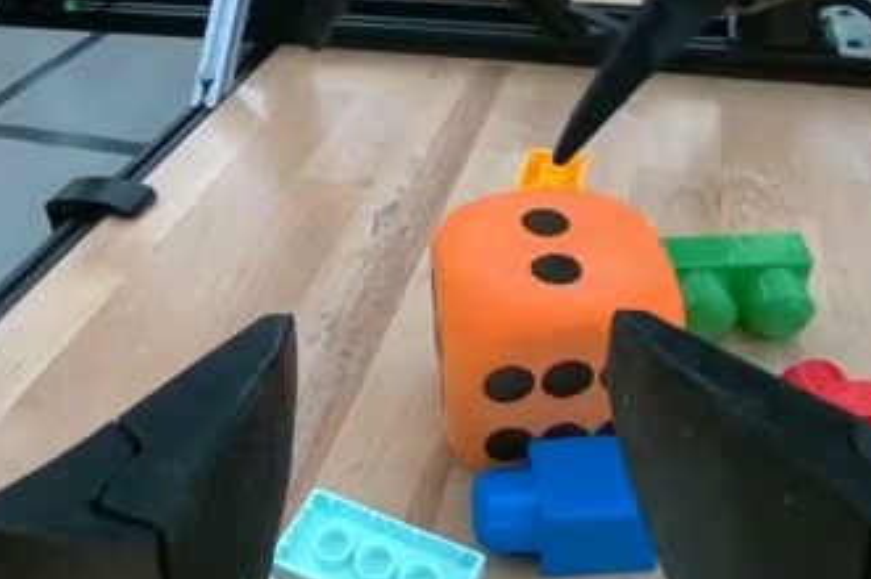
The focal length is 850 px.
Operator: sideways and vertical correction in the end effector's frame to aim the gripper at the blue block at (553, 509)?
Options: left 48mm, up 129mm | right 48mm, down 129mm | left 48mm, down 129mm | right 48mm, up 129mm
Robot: right 48mm, down 129mm
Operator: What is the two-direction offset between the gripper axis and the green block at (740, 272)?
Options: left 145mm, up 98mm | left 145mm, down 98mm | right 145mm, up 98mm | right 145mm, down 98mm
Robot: right 145mm, down 98mm
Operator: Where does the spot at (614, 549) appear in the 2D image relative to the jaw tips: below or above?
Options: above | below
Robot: below
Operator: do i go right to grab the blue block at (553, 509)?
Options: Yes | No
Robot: Yes
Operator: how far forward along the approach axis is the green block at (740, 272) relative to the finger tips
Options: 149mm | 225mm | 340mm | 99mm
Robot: 225mm
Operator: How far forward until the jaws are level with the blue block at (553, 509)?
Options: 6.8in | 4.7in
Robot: 4.7in
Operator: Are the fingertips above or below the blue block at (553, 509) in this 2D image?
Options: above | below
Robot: above
